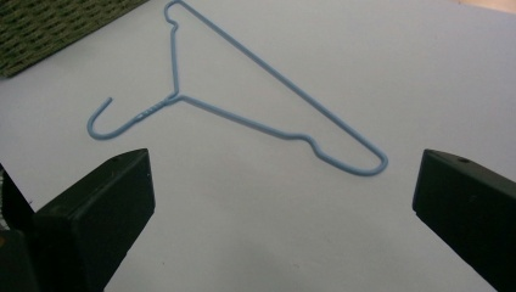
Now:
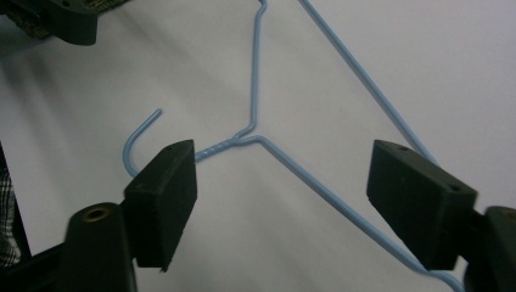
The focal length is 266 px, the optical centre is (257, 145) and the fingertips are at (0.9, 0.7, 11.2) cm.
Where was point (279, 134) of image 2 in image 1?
[195, 92]
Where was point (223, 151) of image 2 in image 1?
[158, 110]
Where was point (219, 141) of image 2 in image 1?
[155, 103]
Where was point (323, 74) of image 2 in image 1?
[221, 56]
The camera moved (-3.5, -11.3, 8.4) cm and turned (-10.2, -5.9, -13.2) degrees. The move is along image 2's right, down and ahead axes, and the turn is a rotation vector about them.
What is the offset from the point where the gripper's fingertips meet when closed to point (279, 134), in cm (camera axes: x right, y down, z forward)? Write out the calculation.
Same point in image 1: (195, 92)
Lens distortion: small
With the camera's turn undone = (195, 92) rotated by (10.2, 5.9, 13.2) degrees = (240, 32)
Disparity in y = 32 - 134 = -102 px
Pixels from centre = 32 - 145 = -113 px
Depth = (focal length * move down - pixels from centre * move ahead) / disparity = (266 * (-11.3) - (-113) * 8.4) / (-102) = (-3005.8 - (-949.2)) / (-102) = -2056.6 / (-102) = 20.2 cm
Right of the camera = (x - centre x) * depth / focal length = (279 - 257) * 20.2 / 266 = 1.7 cm
Down from the camera = (y - centre y) * depth / focal length = (134 - 145) * 20.2 / 266 = -0.8 cm
From the fingertips = (right, down, depth) - fingertips = (1.7, -0.8, 20.2) - (0.9, 0.7, 11.2) = (0.8, -1.5, 9.0) cm
If I closed now, would that point be between the fingertips? no
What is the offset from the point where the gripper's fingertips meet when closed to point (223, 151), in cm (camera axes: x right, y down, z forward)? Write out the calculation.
Same point in image 1: (158, 110)
Lens distortion: small
With the camera's turn undone = (158, 110) rotated by (10.2, 5.9, 13.2) degrees = (200, 43)
Disparity in y = 43 - 151 = -108 px
Pixels from centre = 43 - 145 = -102 px
Depth = (focal length * move down - pixels from centre * move ahead) / disparity = (266 * (-11.3) - (-102) * 8.4) / (-108) = (-3005.8 - (-856.8)) / (-108) = -2149 / (-108) = 19.9 cm
Right of the camera = (x - centre x) * depth / focal length = (223 - 257) * 19.9 / 266 = -2.5 cm
Down from the camera = (y - centre y) * depth / focal length = (151 - 145) * 19.9 / 266 = 0.4 cm
From the fingertips = (right, down, depth) - fingertips = (-2.5, 0.4, 19.9) - (0.9, 0.7, 11.2) = (-3.4, -0.3, 8.7) cm
If I closed now, would that point be between the fingertips? no
